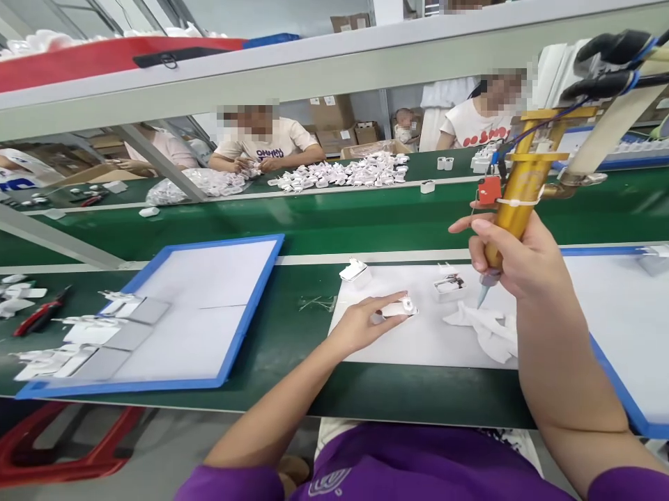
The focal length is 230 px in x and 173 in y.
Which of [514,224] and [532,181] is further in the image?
[514,224]

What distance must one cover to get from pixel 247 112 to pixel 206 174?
39.2 centimetres

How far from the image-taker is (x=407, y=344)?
349mm

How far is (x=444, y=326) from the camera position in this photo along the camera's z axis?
35.5 cm

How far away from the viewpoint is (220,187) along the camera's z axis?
3.460 ft

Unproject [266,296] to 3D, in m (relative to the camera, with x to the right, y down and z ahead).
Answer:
(-0.144, 0.138, 0.550)

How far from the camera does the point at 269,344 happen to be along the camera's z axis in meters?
0.453

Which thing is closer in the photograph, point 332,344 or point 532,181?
point 532,181

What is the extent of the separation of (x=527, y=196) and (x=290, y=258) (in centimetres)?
52.6

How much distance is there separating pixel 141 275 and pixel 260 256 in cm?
32.4

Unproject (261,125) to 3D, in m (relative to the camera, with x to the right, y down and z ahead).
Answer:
(-0.290, -0.695, 1.026)

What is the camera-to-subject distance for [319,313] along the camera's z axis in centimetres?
46.5

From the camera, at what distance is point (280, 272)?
0.587 m

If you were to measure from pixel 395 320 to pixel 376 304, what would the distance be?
4.2 centimetres

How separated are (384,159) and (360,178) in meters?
0.203

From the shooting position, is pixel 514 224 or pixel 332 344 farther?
pixel 332 344

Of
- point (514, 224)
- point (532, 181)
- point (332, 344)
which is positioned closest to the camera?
point (532, 181)

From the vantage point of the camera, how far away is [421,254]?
50.9cm

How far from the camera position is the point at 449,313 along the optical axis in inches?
14.51

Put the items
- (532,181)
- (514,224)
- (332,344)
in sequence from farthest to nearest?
(332,344) > (514,224) > (532,181)

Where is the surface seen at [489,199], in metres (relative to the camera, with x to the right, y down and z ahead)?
(0.131, -0.058, 0.169)

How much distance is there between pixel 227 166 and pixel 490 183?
1.222m

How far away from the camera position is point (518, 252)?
15.7cm
